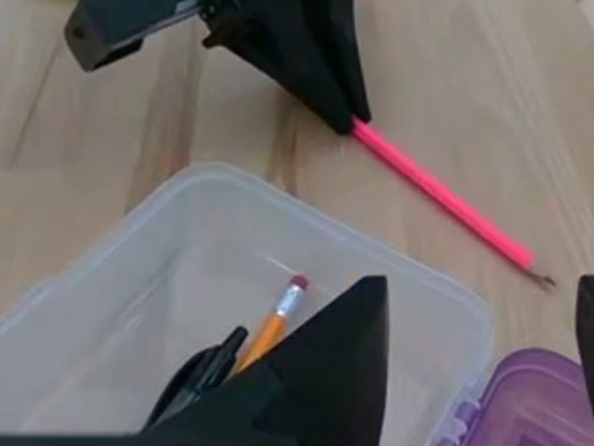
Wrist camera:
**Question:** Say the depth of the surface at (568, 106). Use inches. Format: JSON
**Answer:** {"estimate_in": 13.2}

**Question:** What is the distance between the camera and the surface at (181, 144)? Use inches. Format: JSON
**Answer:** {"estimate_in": 12.3}

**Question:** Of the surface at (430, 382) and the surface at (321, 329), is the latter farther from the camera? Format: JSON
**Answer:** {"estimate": false}

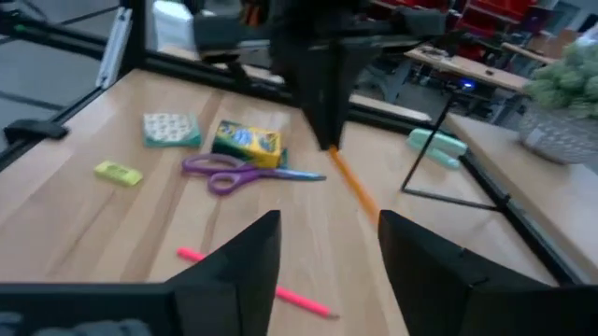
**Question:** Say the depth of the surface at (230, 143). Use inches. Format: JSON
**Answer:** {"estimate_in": 16.9}

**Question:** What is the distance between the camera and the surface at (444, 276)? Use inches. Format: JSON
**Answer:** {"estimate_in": 2.6}

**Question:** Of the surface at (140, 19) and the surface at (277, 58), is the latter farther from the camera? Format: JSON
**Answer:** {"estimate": false}

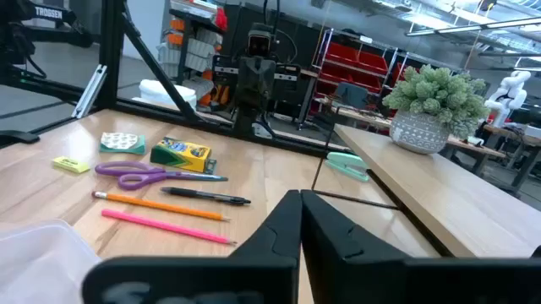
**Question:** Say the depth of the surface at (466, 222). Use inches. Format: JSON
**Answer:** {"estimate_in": 9.2}

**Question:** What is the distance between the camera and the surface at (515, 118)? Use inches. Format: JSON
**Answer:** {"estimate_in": 119.1}

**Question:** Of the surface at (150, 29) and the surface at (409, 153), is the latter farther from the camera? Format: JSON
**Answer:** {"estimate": false}

